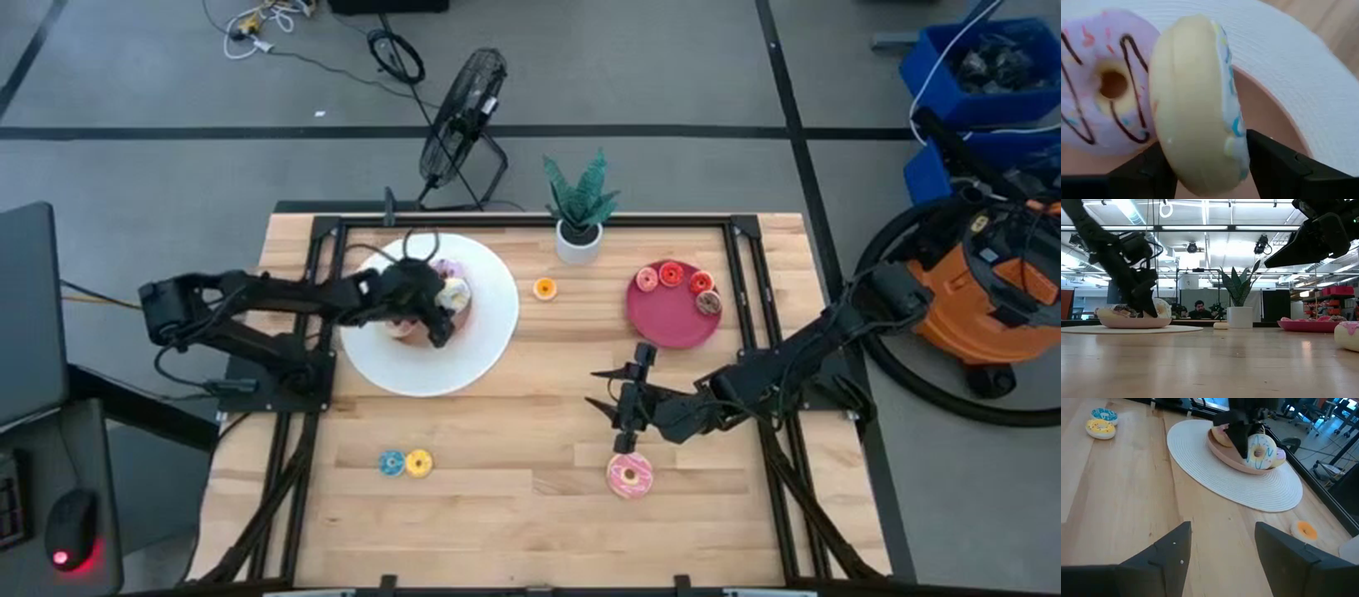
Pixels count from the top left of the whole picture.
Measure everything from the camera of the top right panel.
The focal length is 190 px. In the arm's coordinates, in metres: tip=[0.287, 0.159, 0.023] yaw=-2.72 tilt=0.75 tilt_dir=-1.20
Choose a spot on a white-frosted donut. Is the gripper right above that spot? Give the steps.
White-frosted donut: pixel (1198, 107)
Going straight down, the gripper lands at: (1214, 139)
Offset right in the picture: about -0.012 m
Offset up in the picture: about 0.001 m
Picture right, in the arm's axes = (cos(yaw), sin(yaw)) = (cos(-2.72), sin(-2.72)) = (-0.912, -0.409)
Picture up, in the arm's axes = (-sin(yaw), cos(yaw)) = (0.409, -0.912)
Move = offset right * picture right + offset up * picture up = -0.012 * (-0.912, -0.409) + 0.001 * (0.409, -0.912) = (0.011, 0.004) m
Target = tip + move = (0.287, 0.159) + (0.011, 0.004) = (0.298, 0.163) m
Distance to move = sqrt(0.011^2 + 0.004^2) = 0.012 m
Lined up (within 0.02 m)? 0.012 < 0.02, so yes
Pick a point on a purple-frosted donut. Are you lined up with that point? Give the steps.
Purple-frosted donut: pixel (1095, 86)
Going straight down, the gripper lands at: (1214, 139)
Offset right in the picture: about -0.064 m
Offset up in the picture: about 0.022 m
Picture right, in the arm's axes = (cos(yaw), sin(yaw)) = (cos(-2.72), sin(-2.72)) = (-0.912, -0.409)
Picture up, in the arm's axes = (-sin(yaw), cos(yaw)) = (0.409, -0.912)
Move = offset right * picture right + offset up * picture up = -0.064 * (-0.912, -0.409) + 0.022 * (0.409, -0.912) = (0.067, 0.006) m
Target = tip + move = (0.287, 0.159) + (0.067, 0.006) = (0.354, 0.165) m
Distance to move = sqrt(0.067^2 + 0.006^2) = 0.067 m
Lined up (within 0.02 m)? 0.067 >= 0.02, so no
